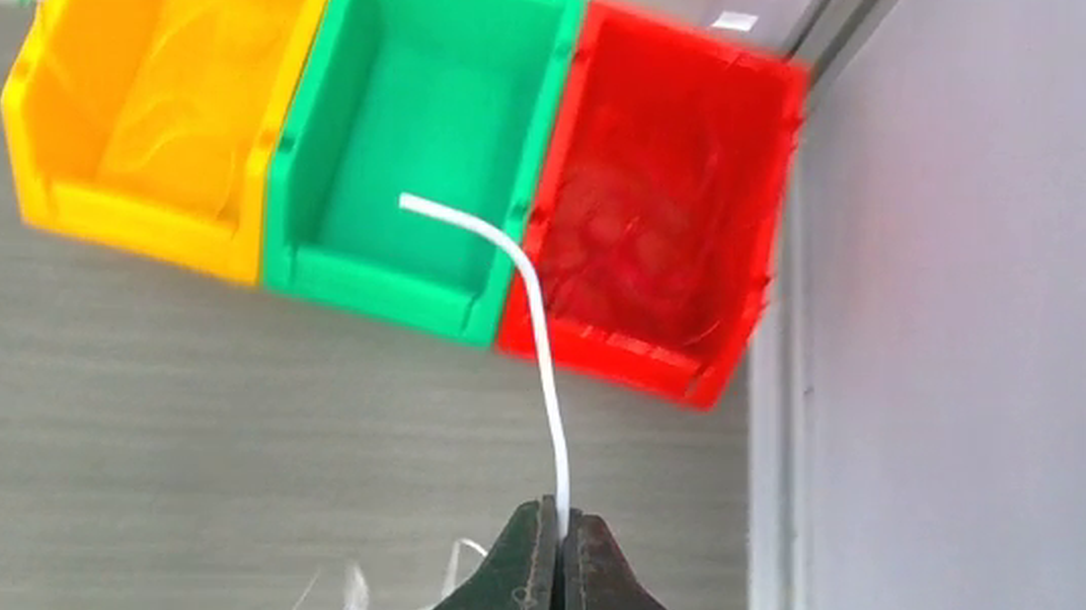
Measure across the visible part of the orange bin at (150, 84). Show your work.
Actual size: about 12.1 cm
Opposite edges: (24, 41), (287, 109)
Size in the image = sqrt((287 - 24)^2 + (109 - 41)^2) = 272 px
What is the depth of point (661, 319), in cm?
48.3
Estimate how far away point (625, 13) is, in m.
0.441
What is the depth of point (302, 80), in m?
0.411
